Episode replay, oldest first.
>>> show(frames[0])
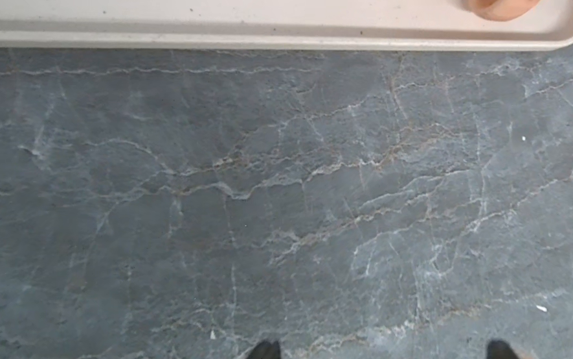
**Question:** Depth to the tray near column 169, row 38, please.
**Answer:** around 16 cm

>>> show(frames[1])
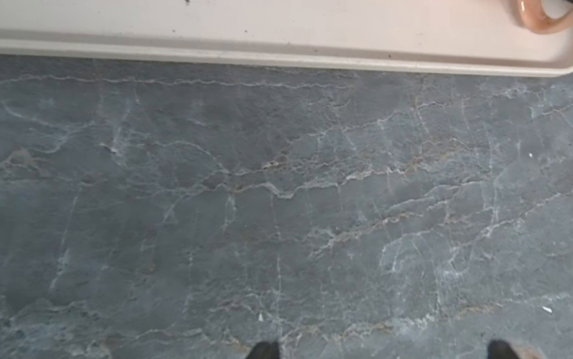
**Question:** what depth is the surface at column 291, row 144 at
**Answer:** around 19 cm

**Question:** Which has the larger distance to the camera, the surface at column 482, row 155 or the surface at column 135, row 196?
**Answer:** the surface at column 482, row 155

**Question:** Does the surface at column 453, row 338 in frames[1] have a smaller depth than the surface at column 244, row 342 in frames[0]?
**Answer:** no

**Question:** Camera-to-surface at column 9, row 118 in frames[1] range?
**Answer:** around 17 cm

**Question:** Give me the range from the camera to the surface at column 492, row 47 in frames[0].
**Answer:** around 18 cm

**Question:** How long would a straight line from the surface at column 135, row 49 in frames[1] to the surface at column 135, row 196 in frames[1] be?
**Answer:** around 5 cm

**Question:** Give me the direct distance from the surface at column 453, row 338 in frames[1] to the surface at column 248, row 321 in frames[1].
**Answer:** around 9 cm

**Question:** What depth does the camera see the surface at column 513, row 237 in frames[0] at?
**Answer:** around 18 cm

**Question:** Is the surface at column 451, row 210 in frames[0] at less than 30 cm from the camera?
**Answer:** yes

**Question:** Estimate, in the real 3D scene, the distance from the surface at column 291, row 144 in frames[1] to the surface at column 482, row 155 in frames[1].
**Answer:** around 10 cm

